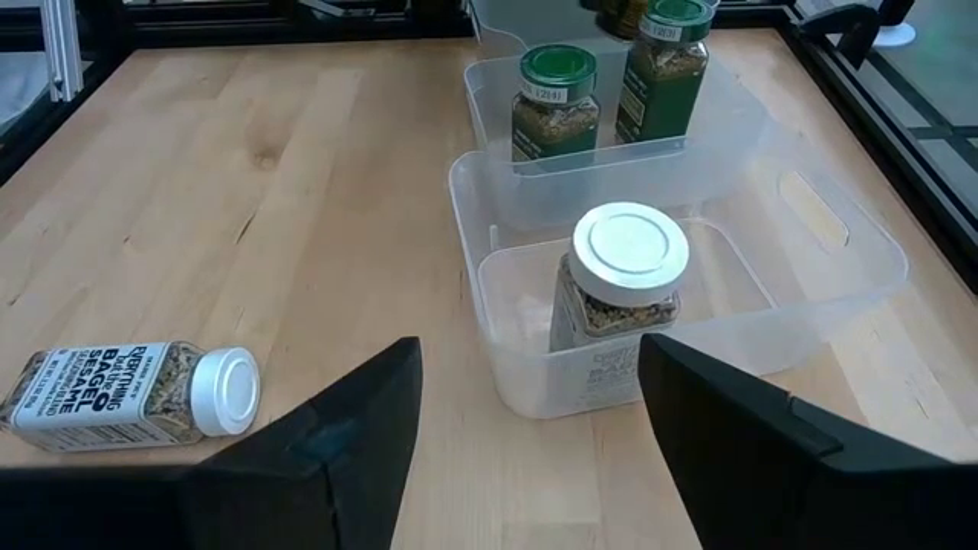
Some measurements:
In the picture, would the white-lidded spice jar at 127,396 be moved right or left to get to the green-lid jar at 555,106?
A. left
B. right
B
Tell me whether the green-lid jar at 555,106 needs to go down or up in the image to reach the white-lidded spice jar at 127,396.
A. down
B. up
A
